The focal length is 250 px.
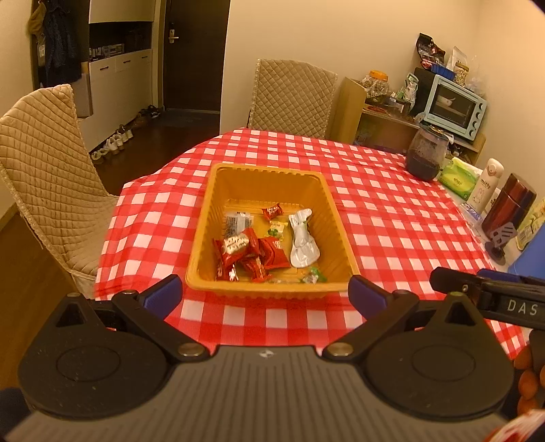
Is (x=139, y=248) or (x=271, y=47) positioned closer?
(x=139, y=248)

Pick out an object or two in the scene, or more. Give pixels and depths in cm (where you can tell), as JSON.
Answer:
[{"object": "brown flask", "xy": [508, 207]}, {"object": "table", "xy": [380, 204], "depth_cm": 56.7}, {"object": "orange tray", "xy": [269, 173], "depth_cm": 48.6}, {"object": "blue jug", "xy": [531, 258]}, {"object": "clear dark packet", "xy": [236, 223]}, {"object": "small yellow-green candy", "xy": [277, 228], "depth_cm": 43.5}]

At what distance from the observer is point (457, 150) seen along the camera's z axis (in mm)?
1244

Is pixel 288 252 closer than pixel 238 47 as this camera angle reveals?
Yes

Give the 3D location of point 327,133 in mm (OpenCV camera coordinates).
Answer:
(409, -540, 1587)

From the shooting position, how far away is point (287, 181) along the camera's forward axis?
19.51 inches

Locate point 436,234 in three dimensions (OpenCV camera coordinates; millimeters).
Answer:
(408, 47, 503)

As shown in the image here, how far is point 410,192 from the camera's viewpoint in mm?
637

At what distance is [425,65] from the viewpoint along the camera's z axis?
3.604 feet

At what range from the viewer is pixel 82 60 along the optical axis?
1422 mm

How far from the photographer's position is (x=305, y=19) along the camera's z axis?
3.792 ft

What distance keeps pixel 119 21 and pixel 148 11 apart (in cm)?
62.1

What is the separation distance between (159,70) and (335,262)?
3335 mm

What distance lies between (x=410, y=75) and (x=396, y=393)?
1.694 m

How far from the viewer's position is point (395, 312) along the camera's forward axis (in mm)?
77

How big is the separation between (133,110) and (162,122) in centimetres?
41.7

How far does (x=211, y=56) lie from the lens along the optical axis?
2.626 metres

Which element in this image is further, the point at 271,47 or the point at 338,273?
the point at 271,47
